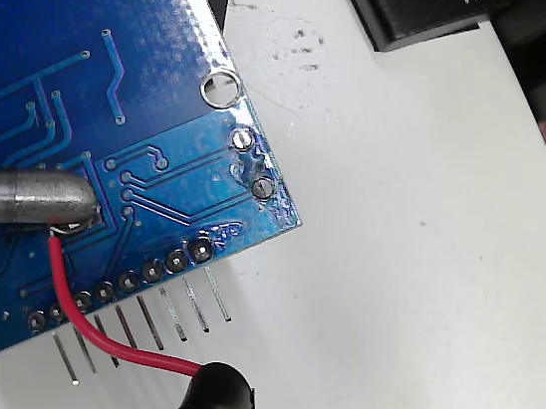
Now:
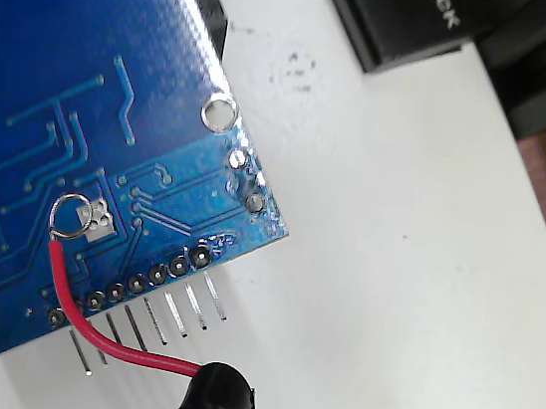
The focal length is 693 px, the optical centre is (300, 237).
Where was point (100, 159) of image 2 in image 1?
[85, 142]
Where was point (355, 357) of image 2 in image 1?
[369, 357]
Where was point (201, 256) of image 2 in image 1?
[202, 249]
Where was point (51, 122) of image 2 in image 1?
[31, 102]
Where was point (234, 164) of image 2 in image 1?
[239, 145]
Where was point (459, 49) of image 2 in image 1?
[476, 26]
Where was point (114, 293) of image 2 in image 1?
[101, 292]
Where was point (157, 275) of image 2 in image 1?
[152, 271]
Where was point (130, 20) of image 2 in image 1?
out of view
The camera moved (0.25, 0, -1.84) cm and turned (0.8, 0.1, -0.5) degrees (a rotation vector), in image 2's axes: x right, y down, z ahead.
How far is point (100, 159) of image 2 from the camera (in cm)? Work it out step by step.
Same point in image 1: (85, 142)
Lens distortion: too large to triangulate
Depth by eye ~ 14.6 cm
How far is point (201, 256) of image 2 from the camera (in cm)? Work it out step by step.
Same point in image 1: (202, 249)
Lens distortion: small
With the camera's turn undone = (202, 249) rotated by (-0.8, -0.1, 0.5) degrees = (201, 258)
Shift in y = 258 - 256 = 2 px, too small to triangulate
Depth by eye ~ 15.0 cm
